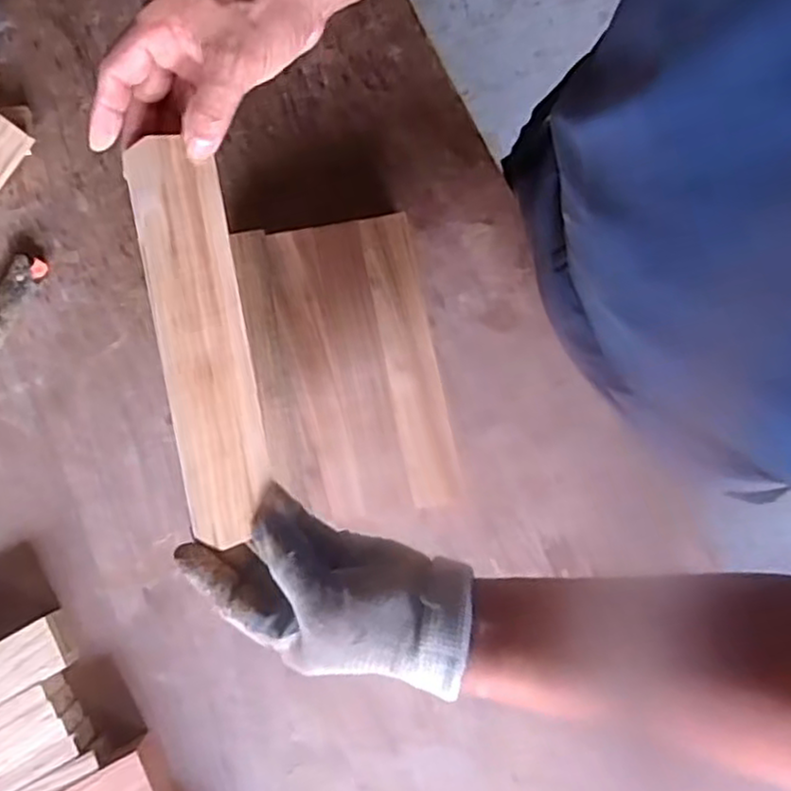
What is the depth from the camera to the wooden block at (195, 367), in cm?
43.4
